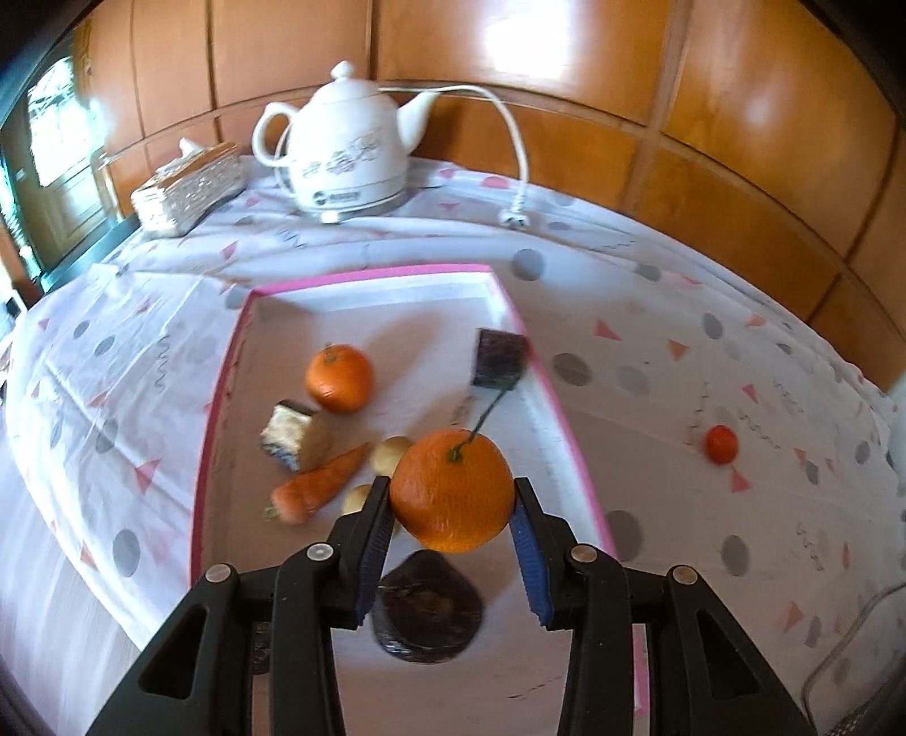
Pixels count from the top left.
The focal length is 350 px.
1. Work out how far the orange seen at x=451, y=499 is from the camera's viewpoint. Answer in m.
approx. 0.09 meters
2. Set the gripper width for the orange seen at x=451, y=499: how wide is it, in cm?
approx. 4 centimeters
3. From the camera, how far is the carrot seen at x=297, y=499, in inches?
approx. 6 inches
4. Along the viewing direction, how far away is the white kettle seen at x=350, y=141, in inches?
approx. 11 inches
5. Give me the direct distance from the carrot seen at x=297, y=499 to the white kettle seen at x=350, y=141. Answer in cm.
approx. 35 centimeters
